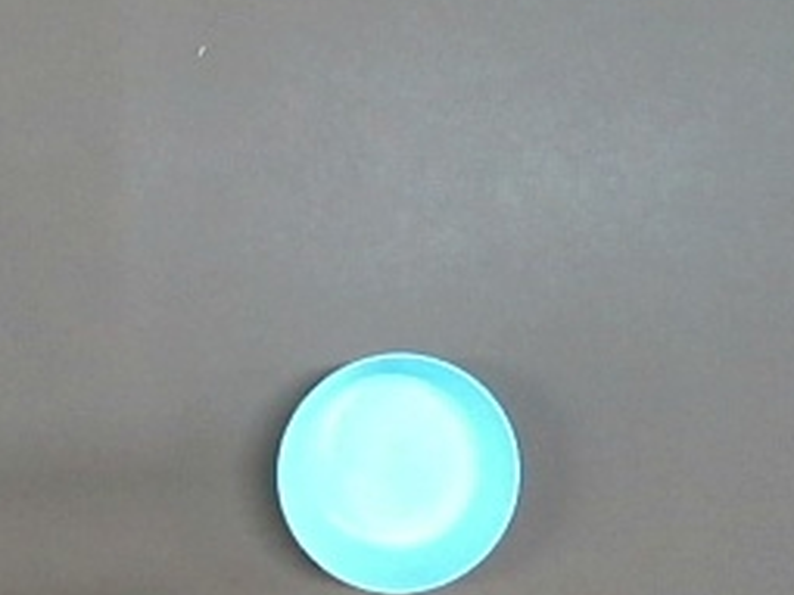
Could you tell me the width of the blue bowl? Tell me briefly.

Roughly 12.2 centimeters.

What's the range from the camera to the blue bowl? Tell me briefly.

Estimated at 63.5 centimeters.

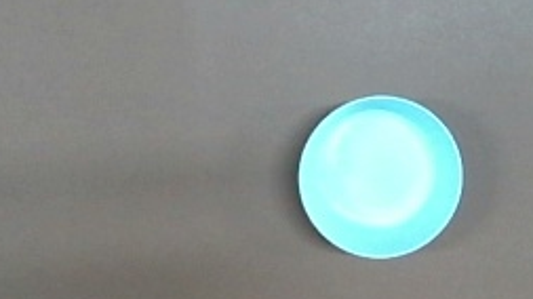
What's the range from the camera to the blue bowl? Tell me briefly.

Estimated at 63.4 centimeters.

